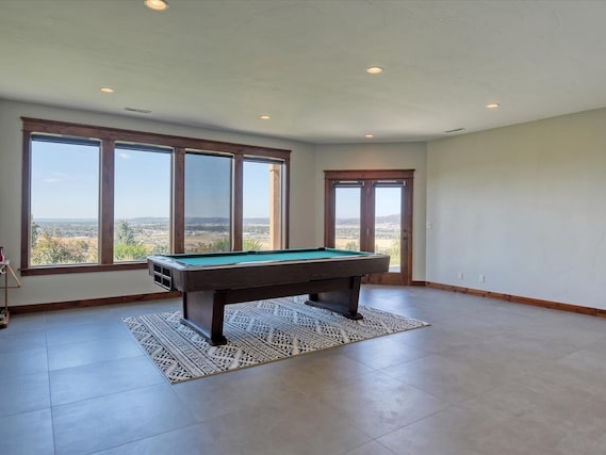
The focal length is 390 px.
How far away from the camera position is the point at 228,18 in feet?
9.68

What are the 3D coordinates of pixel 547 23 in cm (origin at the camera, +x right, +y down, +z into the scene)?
(186, -154, 291)

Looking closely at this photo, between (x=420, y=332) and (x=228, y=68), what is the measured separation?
353cm

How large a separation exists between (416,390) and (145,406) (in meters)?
1.96

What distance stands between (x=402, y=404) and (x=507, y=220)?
4.67m

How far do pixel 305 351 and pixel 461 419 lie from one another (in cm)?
167

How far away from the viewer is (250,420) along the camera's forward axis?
2534 millimetres

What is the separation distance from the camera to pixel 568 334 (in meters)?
4.42

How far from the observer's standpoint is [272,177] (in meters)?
7.60

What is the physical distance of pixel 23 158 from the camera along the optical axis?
5.33 m

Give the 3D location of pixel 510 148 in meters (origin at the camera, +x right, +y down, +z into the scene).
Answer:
(3.38, -1.28, 6.26)

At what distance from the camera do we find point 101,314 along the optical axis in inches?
206

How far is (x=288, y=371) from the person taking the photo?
336cm

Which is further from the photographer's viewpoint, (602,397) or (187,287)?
(187,287)

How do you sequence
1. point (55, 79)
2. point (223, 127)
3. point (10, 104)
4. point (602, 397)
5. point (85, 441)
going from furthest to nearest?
1. point (223, 127)
2. point (10, 104)
3. point (55, 79)
4. point (602, 397)
5. point (85, 441)

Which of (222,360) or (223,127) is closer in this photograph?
(222,360)

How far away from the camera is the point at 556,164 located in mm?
5694

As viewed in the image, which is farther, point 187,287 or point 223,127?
point 223,127

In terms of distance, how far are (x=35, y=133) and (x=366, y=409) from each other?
5.56 metres

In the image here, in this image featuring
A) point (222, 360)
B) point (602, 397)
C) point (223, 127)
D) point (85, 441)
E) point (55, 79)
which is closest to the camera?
point (85, 441)

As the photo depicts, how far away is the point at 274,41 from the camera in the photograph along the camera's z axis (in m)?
3.31

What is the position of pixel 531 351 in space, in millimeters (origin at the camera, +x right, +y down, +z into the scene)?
(2290, 1235, 3839)

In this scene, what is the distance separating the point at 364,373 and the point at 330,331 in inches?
46.7
